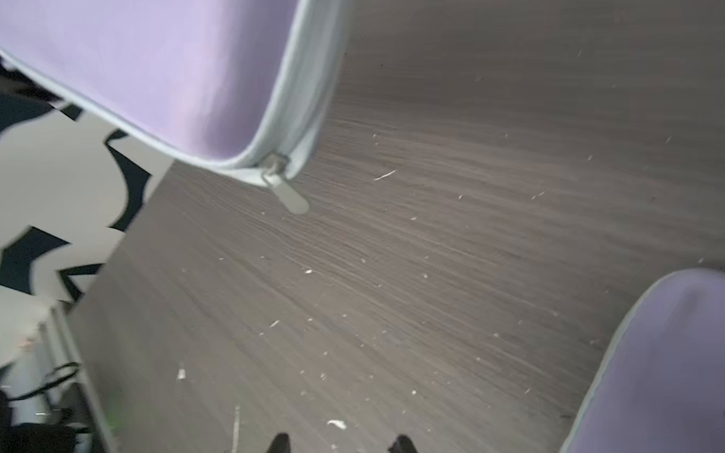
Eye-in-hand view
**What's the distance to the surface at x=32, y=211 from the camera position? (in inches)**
22 in

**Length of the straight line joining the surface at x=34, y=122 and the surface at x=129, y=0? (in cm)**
61 cm

